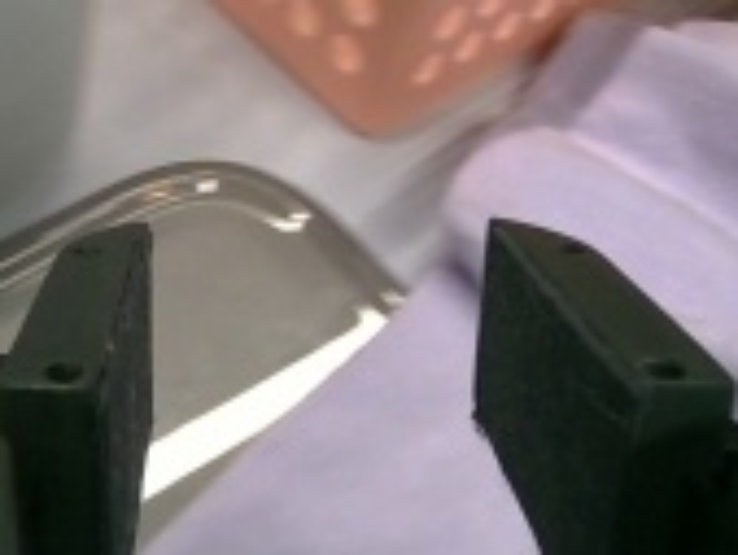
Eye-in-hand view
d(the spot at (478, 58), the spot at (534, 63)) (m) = 0.032
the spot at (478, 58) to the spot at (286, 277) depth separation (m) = 0.037
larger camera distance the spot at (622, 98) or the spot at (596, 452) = spot at (622, 98)
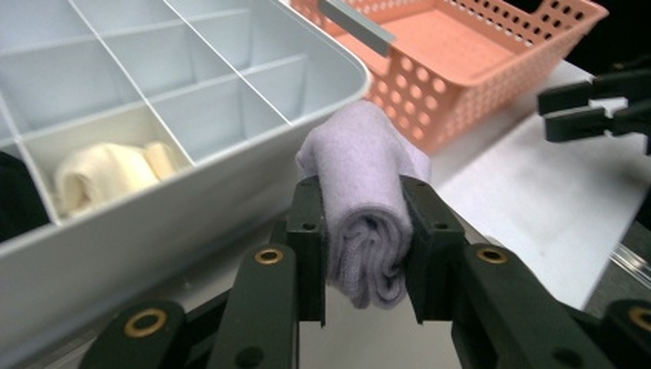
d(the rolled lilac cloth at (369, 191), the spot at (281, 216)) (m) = 0.148
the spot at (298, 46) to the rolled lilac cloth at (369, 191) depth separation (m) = 0.173
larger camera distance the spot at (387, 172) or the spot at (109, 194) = spot at (109, 194)
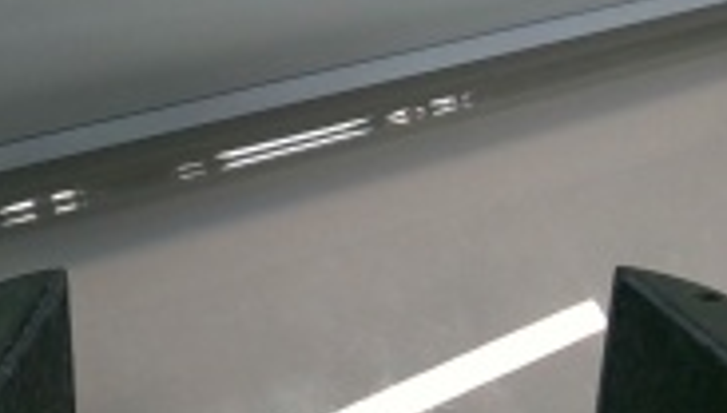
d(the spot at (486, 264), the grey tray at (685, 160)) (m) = 0.051
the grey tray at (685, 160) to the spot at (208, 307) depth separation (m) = 0.044
